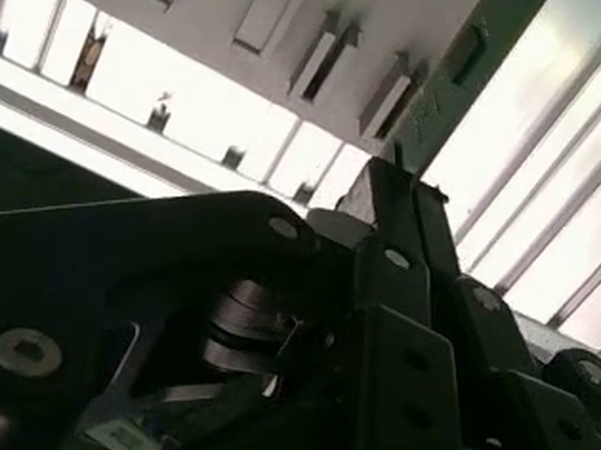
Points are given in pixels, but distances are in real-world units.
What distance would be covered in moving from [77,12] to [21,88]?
49 mm

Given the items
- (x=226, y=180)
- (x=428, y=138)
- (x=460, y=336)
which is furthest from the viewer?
(x=226, y=180)

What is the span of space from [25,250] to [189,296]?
0.079 ft

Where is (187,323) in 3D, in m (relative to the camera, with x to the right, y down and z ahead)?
(-0.016, 0.014, 0.111)

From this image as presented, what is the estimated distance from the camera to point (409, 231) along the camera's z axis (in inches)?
5.68

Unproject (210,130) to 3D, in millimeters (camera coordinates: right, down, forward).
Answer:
(-43, -45, 370)

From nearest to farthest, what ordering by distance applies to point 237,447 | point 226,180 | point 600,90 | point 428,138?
point 237,447, point 428,138, point 600,90, point 226,180

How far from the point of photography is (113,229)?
0.323 feet

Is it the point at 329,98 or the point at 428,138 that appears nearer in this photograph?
the point at 428,138

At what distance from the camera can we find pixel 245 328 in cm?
11.4

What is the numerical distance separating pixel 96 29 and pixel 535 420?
0.305 metres

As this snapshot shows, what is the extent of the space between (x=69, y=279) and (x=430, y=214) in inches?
3.34

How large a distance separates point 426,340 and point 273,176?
0.935 ft

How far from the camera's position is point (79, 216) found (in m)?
0.098

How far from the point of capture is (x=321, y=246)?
124mm

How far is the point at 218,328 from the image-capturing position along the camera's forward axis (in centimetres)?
11.3

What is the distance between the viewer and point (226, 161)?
38.1 cm

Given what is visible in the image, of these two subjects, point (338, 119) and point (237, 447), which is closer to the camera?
point (237, 447)

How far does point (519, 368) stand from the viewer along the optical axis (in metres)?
0.114

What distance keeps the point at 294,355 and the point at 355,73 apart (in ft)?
0.789

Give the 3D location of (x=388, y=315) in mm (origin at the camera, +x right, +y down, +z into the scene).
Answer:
(12, 12, 100)

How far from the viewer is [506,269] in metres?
0.400

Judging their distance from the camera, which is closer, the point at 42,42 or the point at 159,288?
the point at 159,288
